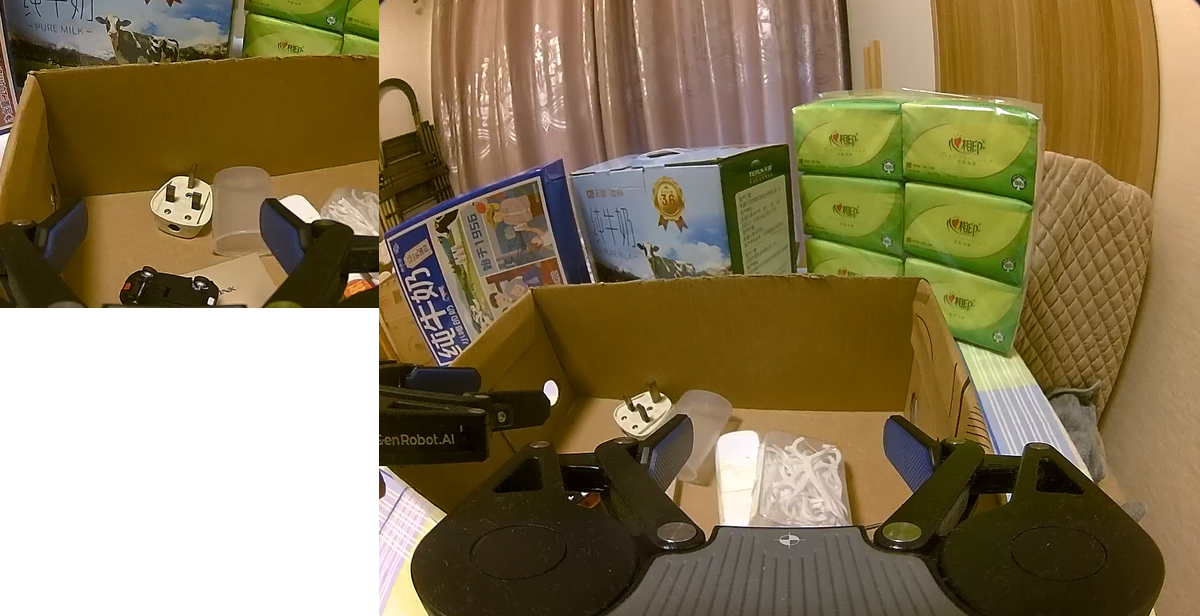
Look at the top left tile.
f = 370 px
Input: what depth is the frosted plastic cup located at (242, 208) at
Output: 11.3 inches
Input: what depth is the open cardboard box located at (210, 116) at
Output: 11.2 inches
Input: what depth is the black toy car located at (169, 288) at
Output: 9.0 inches
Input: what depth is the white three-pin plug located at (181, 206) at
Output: 11.6 inches
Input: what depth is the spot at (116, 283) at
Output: 10.3 inches
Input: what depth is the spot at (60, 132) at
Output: 10.4 inches
